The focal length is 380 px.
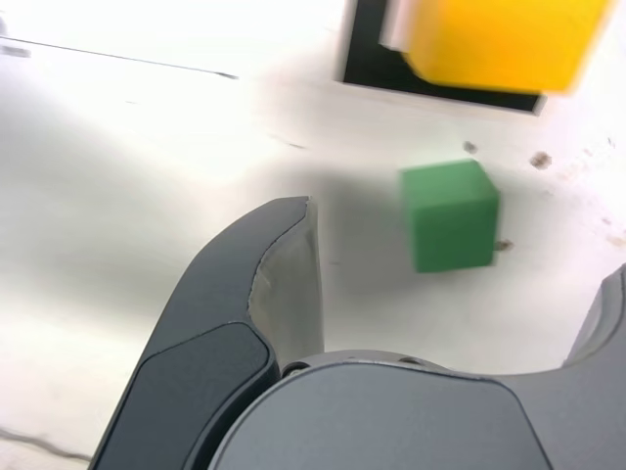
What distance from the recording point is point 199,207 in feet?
0.732

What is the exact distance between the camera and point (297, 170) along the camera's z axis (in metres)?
0.206

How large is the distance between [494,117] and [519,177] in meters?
0.038

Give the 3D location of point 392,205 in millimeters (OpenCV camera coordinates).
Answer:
(47, -17, 215)

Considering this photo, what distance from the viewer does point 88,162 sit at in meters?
0.210

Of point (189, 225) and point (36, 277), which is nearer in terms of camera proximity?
point (189, 225)

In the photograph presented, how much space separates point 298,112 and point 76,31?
107mm

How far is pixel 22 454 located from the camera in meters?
0.432

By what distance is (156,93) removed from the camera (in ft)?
0.612

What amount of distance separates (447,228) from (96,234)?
0.209 meters

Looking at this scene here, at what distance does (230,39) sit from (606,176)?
0.201 meters

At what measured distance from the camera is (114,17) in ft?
0.551

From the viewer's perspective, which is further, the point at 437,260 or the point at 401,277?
the point at 401,277

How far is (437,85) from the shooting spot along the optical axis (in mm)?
177

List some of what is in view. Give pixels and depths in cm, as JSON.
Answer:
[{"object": "yellow cube", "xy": [499, 40], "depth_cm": 9.3}, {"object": "green cube", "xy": [450, 216], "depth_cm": 17.7}]

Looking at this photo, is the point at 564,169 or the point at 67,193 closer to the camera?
the point at 564,169

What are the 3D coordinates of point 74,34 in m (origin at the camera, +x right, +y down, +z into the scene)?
(-0.108, -0.092, 0.173)

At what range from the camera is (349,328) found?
0.275 m
